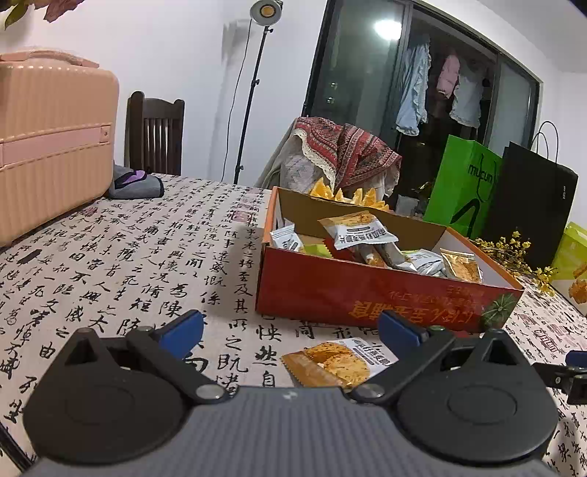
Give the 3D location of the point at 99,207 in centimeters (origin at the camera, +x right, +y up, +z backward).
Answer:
(-32.4, 6.2, -38.0)

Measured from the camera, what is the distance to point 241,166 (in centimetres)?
175.5

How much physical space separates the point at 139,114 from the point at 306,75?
1.424 metres

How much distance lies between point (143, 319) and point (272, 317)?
11.9 centimetres

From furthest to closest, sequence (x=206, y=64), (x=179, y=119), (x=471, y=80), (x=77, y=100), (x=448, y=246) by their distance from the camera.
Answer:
(x=471, y=80)
(x=206, y=64)
(x=179, y=119)
(x=448, y=246)
(x=77, y=100)

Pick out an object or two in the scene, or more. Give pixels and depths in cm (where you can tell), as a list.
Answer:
- grey pouch (136,185): 48.3 cm
- open red cardboard box (330,294): 23.9 cm
- pink suitcase (51,147)
- orange-and-white cracker packet (338,361): 19.1 cm

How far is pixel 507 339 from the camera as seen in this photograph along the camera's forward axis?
7.4 centimetres

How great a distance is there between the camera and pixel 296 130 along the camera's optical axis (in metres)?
1.172

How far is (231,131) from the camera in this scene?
65.78 inches

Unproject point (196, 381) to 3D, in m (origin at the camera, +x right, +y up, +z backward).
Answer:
(-0.025, -0.036, -0.063)

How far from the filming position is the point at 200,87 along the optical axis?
125.4cm

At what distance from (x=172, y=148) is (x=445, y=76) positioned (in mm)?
2654

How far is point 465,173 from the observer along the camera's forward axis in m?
0.558

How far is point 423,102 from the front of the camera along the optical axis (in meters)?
2.258

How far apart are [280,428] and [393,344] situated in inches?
3.34

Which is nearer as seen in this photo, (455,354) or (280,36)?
(455,354)

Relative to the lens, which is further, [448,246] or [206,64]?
[206,64]

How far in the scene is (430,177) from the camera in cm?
304.0
